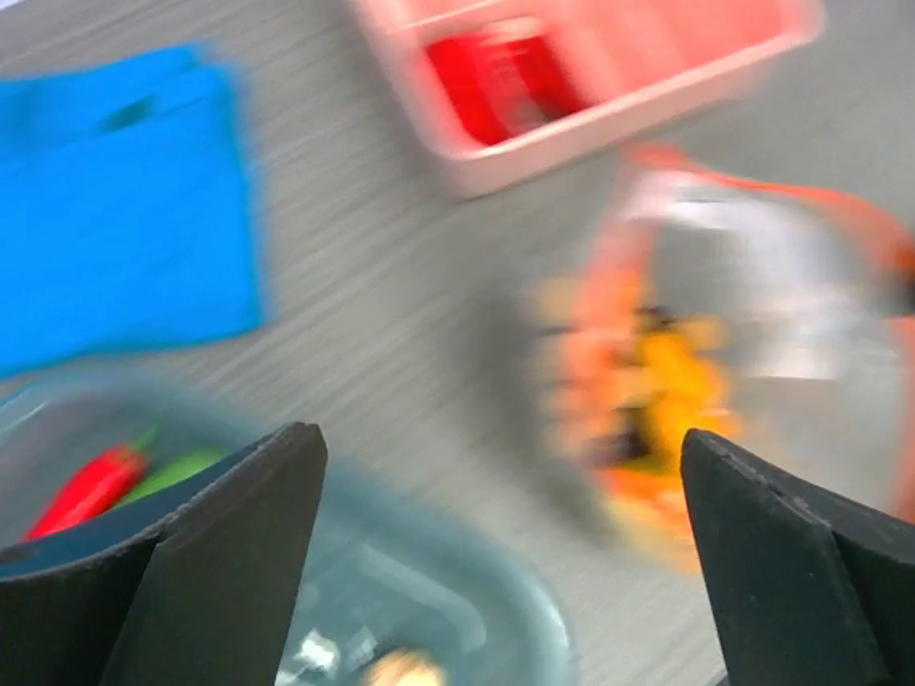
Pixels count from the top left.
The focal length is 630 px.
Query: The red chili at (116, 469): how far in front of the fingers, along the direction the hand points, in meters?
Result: 0.112
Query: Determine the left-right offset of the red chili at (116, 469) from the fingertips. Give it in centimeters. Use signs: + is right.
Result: -23.8
